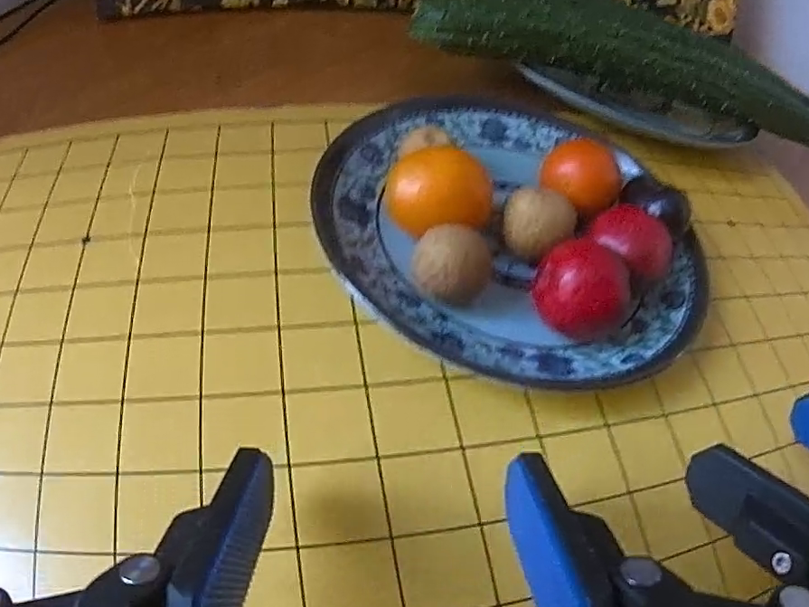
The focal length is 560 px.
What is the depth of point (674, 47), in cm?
23.4
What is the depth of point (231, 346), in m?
0.162
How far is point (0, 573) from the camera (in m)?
0.110
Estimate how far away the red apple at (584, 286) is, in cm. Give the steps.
Physical size ≈ 2.8 cm
Opposite edges: (561, 333), (604, 247)
Size in pixels = √((604 - 561)² + (333 - 247)²) = 96 px
Depth = focal length · physical size / size in pixels = 560 · 2.8 / 96 = 16.3 cm
